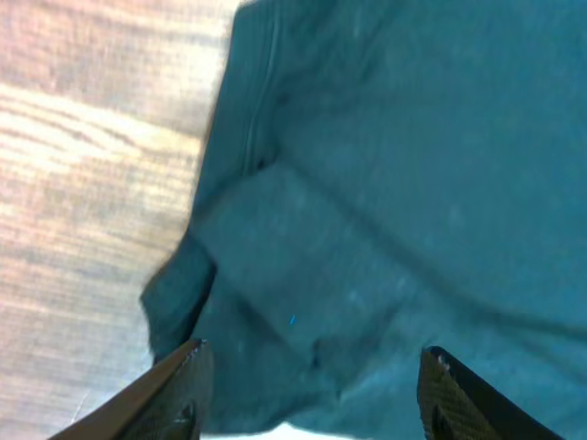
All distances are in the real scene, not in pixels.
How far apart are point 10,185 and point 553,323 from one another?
0.942ft

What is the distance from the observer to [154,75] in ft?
0.622

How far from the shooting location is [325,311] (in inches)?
8.04

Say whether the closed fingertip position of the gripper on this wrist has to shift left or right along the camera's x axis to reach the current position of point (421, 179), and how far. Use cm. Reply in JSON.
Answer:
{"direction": "right", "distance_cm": 6.1}

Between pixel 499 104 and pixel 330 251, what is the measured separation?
11.7cm

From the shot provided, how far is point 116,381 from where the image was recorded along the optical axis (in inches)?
7.98

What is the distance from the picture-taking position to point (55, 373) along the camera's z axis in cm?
20.0

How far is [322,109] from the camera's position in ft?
0.644

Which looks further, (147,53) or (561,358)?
(561,358)

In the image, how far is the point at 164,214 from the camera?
7.73 inches

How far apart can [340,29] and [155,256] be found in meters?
0.143

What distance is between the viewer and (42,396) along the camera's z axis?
0.201m

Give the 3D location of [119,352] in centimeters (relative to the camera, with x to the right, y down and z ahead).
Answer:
(-8.6, 6.6, 20.1)

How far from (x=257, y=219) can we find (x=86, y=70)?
0.104 meters

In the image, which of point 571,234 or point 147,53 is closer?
point 147,53

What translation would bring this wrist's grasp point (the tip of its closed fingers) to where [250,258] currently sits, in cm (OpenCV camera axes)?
(-2.6, -1.5, 10.5)

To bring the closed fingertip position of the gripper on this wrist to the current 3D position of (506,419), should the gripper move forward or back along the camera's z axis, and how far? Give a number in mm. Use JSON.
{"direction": "back", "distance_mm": 37}

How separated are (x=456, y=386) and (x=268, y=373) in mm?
150

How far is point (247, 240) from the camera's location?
0.652 ft

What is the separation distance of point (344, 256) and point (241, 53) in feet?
0.365

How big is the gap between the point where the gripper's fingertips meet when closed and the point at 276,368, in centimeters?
11.9

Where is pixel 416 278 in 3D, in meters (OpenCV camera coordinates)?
(0.065, 0.031, 0.207)

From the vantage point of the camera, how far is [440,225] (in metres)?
0.205

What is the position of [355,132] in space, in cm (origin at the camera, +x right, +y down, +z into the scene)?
(3.1, -4.4, 19.8)
